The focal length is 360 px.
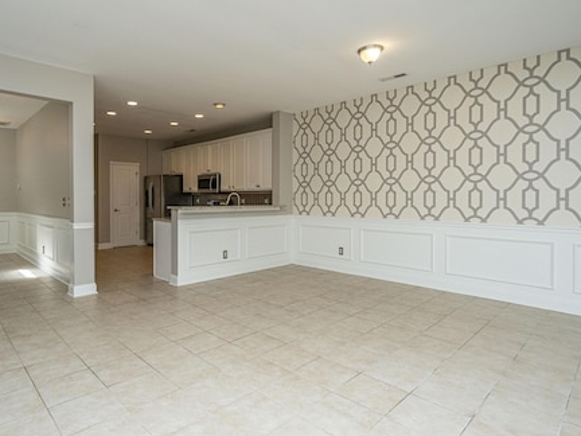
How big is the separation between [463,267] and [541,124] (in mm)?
1823

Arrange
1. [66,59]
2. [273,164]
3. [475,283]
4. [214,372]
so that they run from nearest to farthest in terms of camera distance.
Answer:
[214,372] → [66,59] → [475,283] → [273,164]

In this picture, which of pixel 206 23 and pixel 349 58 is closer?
pixel 206 23

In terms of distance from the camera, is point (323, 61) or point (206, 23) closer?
point (206, 23)

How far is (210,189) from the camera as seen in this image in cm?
780

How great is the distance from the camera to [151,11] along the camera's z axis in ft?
9.29

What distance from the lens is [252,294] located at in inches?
176

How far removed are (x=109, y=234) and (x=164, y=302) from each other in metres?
5.36

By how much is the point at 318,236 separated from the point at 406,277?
1.65 meters

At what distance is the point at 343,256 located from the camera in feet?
19.5

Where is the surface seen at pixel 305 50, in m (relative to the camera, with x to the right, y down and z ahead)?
(0.14, -1.77, 3.78)

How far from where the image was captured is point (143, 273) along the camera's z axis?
549cm

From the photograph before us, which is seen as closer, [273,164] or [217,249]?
[217,249]

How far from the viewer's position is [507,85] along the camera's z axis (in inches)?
173

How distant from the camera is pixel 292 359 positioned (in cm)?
267

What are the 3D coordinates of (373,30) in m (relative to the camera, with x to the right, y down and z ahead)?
(0.74, -1.75, 3.40)

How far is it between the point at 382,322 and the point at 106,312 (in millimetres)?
2820

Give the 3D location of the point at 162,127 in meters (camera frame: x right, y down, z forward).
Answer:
(-2.85, -2.00, 7.50)

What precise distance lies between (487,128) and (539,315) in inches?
85.3

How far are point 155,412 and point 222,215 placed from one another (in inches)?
148

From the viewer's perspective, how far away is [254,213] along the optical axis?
19.7ft

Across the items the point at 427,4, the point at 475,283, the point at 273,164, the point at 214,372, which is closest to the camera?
the point at 214,372

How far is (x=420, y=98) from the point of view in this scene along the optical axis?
507 cm
